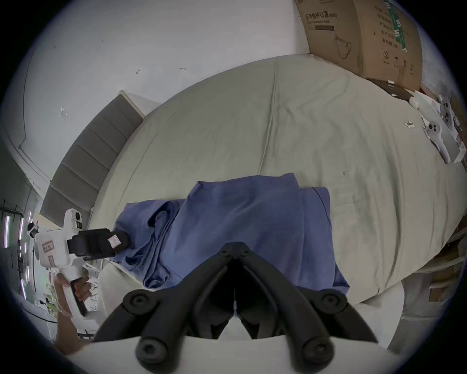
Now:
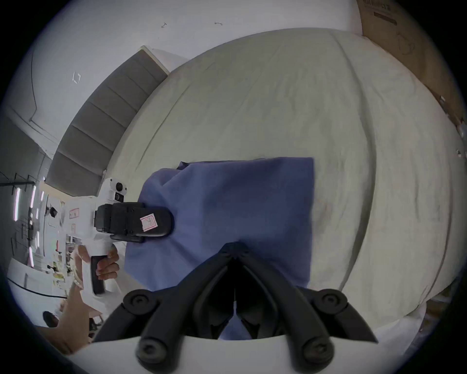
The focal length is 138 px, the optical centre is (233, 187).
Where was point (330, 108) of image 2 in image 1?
[239, 142]
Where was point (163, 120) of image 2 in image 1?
[137, 165]
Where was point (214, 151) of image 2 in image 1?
[165, 187]
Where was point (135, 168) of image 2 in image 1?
[117, 204]
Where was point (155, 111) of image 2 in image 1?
[131, 156]
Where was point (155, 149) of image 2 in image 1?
[131, 188]
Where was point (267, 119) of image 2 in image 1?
[196, 161]
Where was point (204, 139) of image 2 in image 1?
[160, 180]
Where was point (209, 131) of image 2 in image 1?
[163, 174]
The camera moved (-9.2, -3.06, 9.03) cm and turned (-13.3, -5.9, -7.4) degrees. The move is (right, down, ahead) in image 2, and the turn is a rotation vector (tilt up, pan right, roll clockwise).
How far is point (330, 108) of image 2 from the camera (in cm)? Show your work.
Same point in image 1: (239, 142)
Lens distortion: too large to triangulate
Estimated depth ≈ 15.2 cm
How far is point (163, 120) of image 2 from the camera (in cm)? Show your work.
Same point in image 1: (137, 165)
Lens distortion: too large to triangulate
Estimated depth ≈ 35.3 cm
